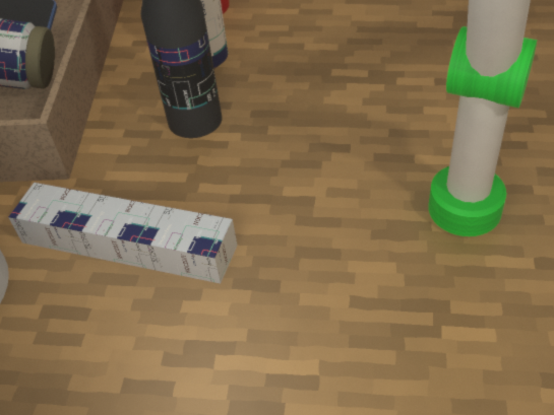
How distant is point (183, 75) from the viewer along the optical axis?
697mm

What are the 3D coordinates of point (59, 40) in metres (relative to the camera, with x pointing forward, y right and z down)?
(0.898, -0.274, -0.212)

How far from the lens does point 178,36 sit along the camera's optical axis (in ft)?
2.178

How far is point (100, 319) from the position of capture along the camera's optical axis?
23.94 inches

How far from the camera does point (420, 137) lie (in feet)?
2.405

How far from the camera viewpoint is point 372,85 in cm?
79.7

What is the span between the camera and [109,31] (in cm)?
88.8

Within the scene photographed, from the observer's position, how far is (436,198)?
2.064 ft

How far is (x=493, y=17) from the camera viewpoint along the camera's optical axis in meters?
0.452

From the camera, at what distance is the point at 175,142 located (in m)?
0.755
